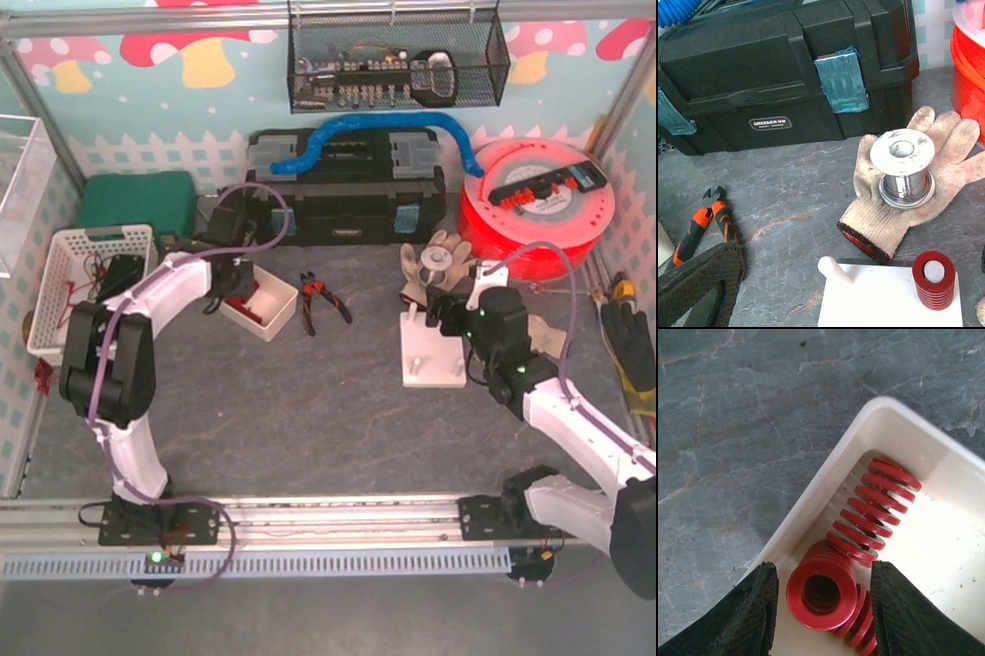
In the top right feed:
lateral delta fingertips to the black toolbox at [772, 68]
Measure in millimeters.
Looks like 94 millimeters left.
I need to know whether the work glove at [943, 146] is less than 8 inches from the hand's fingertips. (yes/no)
no
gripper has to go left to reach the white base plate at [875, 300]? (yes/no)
no
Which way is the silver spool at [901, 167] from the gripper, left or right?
Confirmed: right.
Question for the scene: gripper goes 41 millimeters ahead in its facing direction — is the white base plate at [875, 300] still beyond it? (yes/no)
yes
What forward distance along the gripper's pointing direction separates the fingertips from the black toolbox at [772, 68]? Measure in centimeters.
Still 23.6 centimeters.
